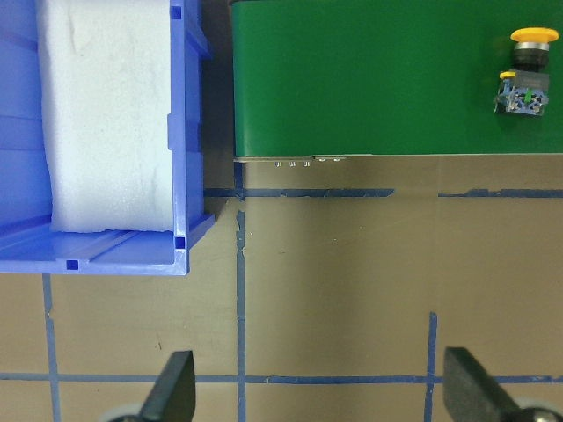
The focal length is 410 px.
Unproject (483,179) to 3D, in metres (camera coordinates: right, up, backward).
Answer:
(0.238, 0.039, -0.486)

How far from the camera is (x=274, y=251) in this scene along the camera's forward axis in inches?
19.55

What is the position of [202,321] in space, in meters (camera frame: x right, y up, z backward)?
(-0.101, -0.136, -0.509)

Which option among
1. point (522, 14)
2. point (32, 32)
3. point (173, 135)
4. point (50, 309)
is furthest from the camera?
point (50, 309)

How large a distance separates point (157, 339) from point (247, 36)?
372 mm

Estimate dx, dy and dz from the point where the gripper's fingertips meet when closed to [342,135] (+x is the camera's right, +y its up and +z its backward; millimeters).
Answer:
(46, 134, -246)

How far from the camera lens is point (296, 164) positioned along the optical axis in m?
0.482

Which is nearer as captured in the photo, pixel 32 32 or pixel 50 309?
pixel 32 32

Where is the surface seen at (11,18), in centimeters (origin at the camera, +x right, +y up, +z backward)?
(-27.0, 19.3, -40.1)

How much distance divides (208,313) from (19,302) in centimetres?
23.5

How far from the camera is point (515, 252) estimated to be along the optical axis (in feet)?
1.633

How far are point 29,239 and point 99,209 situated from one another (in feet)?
0.243

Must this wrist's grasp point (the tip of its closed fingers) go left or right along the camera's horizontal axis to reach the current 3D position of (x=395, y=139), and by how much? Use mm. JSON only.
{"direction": "right", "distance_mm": 99}

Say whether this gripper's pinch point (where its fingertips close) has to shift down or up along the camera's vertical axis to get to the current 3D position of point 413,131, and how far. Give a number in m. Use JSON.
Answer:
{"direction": "up", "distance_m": 0.138}

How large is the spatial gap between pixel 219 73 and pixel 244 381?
0.380m

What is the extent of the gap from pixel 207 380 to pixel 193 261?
15.6cm

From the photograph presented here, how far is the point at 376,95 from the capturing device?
1.320 feet

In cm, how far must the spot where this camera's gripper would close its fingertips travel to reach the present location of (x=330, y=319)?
35.9

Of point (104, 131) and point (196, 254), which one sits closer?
point (104, 131)

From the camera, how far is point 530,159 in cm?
48.3

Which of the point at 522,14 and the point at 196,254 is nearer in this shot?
the point at 522,14

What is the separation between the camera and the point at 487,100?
0.404 metres

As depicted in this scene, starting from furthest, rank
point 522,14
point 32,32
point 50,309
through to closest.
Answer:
point 50,309 → point 32,32 → point 522,14

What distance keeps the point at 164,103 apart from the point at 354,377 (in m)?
0.403

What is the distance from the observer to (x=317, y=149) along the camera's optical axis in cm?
40.8

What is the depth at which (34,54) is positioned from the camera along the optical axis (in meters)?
0.433

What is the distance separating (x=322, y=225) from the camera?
492mm
